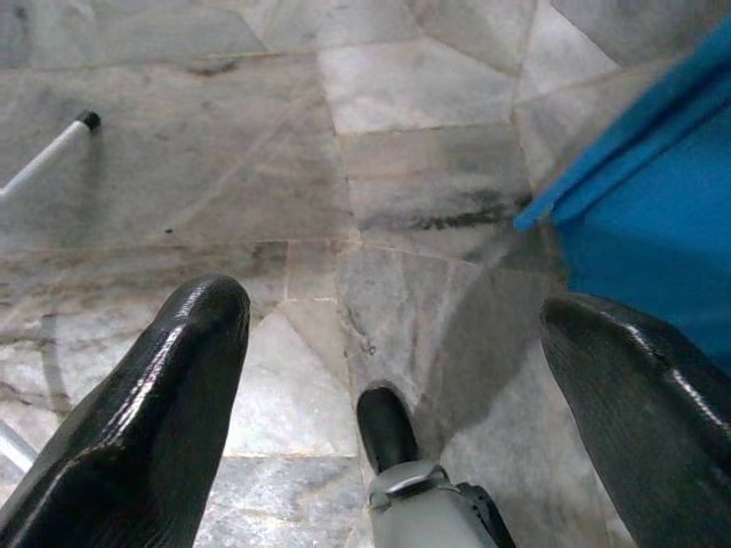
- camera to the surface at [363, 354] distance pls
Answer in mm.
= 655
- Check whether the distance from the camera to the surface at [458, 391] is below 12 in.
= no
